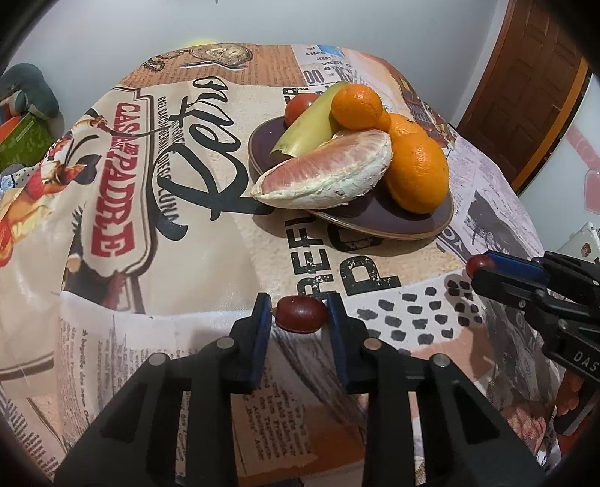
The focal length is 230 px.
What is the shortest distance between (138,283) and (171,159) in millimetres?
112

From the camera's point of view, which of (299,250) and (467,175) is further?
(467,175)

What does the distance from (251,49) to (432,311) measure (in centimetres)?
54.9

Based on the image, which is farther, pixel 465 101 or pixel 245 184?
pixel 465 101

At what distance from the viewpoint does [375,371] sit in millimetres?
65

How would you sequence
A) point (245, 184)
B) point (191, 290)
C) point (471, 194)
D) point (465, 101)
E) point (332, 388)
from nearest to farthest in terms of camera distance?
point (332, 388) → point (191, 290) → point (245, 184) → point (471, 194) → point (465, 101)

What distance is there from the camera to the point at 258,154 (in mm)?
166

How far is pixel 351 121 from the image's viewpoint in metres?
0.143

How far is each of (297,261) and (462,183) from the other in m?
0.234

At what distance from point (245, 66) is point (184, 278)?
388 mm

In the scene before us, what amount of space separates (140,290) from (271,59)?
1.506ft

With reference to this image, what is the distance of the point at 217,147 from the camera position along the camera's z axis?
19.9 centimetres

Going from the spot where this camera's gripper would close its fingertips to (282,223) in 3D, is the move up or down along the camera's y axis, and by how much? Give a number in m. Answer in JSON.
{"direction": "up", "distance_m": 0.047}

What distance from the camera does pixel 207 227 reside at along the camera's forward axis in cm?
14.6

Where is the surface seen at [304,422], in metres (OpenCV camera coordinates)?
(0.002, 0.090, 0.088)

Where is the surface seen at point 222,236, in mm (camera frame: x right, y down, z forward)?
(-51, -3, 144)

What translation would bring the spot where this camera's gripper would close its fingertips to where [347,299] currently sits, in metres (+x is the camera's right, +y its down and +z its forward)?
(0.028, 0.000, 0.003)

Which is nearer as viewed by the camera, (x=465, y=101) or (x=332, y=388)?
(x=332, y=388)

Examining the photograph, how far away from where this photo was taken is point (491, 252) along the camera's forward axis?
0.401 ft

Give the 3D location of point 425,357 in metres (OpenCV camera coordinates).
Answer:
(0.077, 0.072, 0.114)

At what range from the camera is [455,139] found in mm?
309

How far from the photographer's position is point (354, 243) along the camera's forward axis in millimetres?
160

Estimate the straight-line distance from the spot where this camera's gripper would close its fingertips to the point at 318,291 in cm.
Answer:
1.3

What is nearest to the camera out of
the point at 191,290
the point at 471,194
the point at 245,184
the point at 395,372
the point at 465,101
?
the point at 395,372

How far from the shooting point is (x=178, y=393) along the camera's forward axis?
6.0cm

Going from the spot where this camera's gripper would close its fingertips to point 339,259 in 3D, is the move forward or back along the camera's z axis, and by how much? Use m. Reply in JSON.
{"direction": "forward", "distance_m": 0.020}

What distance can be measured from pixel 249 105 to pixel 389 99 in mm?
225
